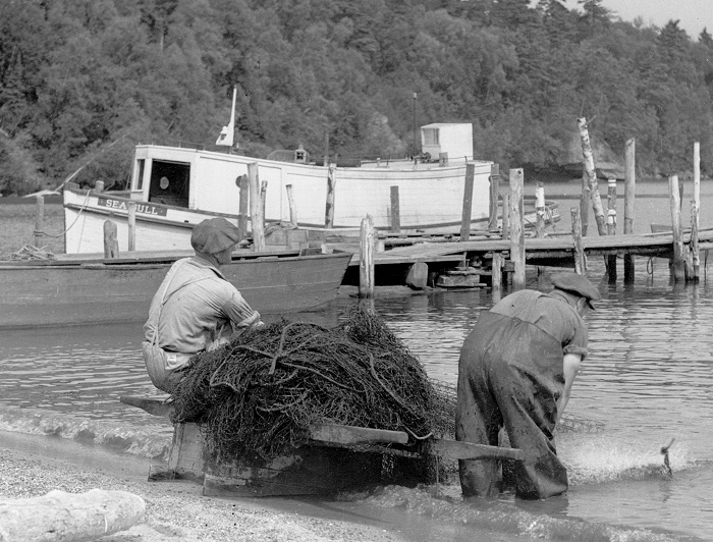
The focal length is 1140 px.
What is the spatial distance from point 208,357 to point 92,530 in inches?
58.6

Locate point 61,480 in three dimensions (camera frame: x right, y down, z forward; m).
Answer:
(-1.82, 1.29, 7.02)

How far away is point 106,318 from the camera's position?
17.2 m

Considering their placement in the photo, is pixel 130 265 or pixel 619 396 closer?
pixel 619 396

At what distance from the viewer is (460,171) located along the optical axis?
31.7 m

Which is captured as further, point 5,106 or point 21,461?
point 5,106

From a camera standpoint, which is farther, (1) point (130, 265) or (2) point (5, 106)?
(2) point (5, 106)

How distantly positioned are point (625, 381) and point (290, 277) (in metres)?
7.73

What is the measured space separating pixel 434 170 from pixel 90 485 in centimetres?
2485

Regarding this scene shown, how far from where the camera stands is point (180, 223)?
25141mm

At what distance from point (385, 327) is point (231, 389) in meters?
1.07

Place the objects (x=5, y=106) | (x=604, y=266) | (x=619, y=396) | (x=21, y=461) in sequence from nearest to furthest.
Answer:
(x=21, y=461) < (x=619, y=396) < (x=604, y=266) < (x=5, y=106)

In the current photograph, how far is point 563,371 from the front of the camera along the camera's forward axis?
6.11 m

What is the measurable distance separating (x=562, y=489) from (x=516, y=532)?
38 cm

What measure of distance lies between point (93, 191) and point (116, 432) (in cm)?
1714

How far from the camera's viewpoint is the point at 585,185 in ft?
92.2

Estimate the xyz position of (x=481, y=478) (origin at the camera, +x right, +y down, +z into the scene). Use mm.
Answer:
(706, 1173, 6441)

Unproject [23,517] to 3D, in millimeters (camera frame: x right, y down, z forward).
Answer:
(-1460, 1080, 4996)

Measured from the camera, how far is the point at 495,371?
5992 mm

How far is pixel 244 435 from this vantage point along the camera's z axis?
6.22m

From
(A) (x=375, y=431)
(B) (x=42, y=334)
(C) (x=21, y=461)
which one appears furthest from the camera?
(B) (x=42, y=334)

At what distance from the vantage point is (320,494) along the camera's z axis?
266 inches

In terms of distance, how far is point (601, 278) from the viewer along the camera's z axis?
27.0 metres
